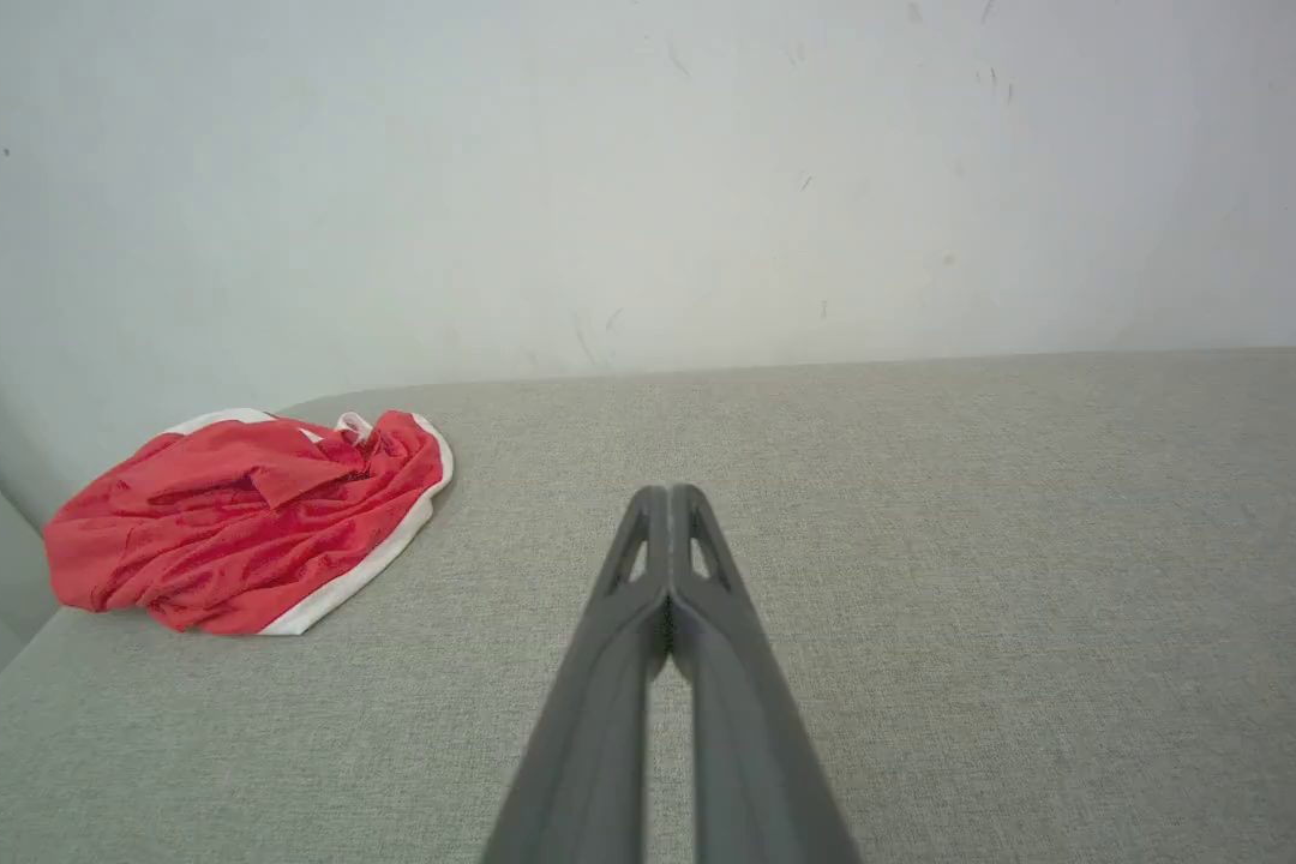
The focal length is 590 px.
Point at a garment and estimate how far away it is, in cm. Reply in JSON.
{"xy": [247, 521], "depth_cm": 29.5}
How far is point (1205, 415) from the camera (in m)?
0.392
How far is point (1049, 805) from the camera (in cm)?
20.7
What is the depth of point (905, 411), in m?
0.417
